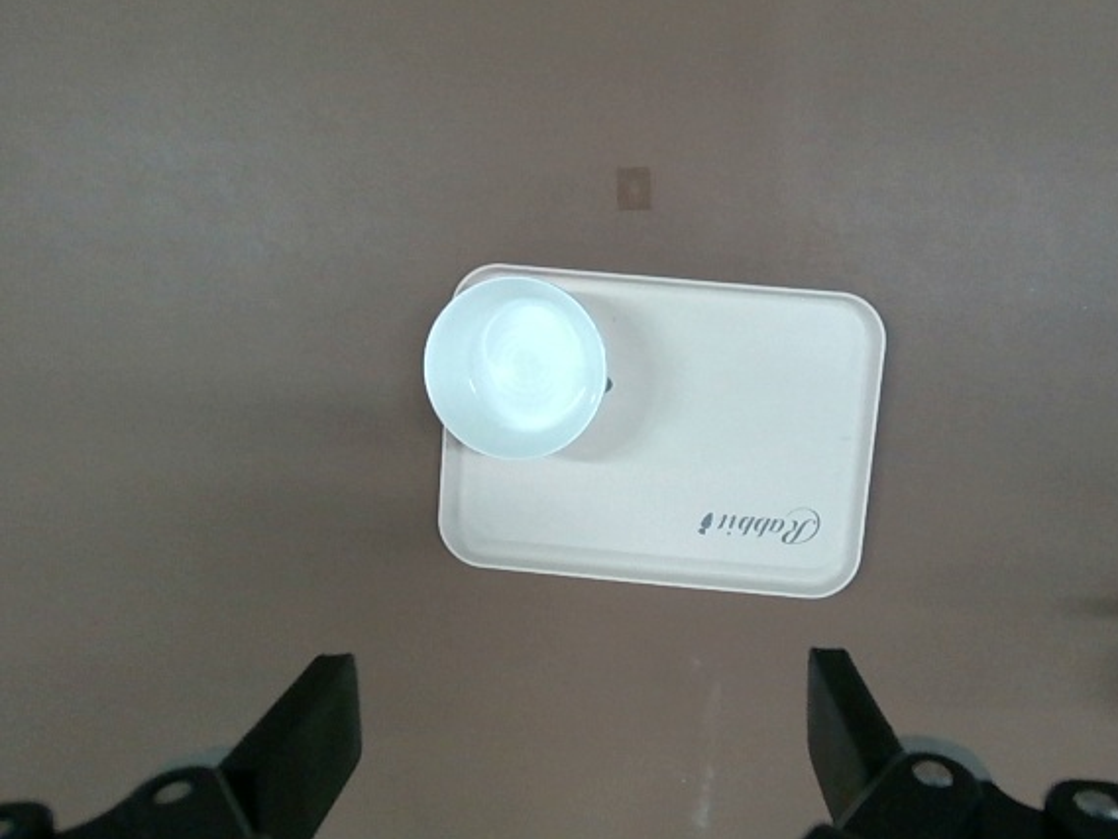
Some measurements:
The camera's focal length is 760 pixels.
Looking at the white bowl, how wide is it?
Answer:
4.6 inches
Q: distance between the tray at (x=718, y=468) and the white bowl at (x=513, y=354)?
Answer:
6.6 inches
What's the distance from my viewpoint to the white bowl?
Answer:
21.0 inches
